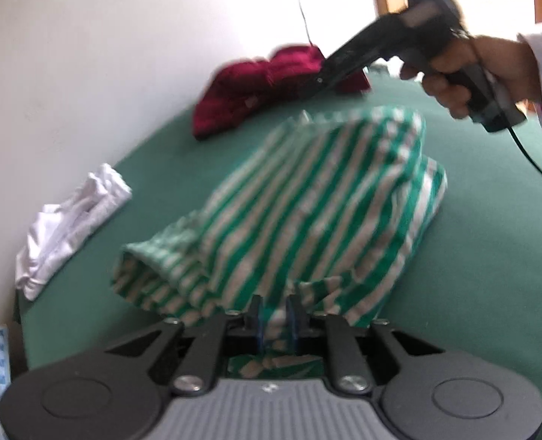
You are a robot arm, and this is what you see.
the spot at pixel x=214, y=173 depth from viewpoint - 0.38 meters
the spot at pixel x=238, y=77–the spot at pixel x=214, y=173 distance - 0.23 meters
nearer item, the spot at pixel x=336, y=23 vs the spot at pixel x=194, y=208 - The spot at pixel x=194, y=208
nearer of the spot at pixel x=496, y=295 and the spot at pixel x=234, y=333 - The spot at pixel x=234, y=333
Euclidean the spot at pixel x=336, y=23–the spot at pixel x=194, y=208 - 1.03 meters
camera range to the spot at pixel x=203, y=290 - 0.20 meters
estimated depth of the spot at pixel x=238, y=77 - 0.48 meters
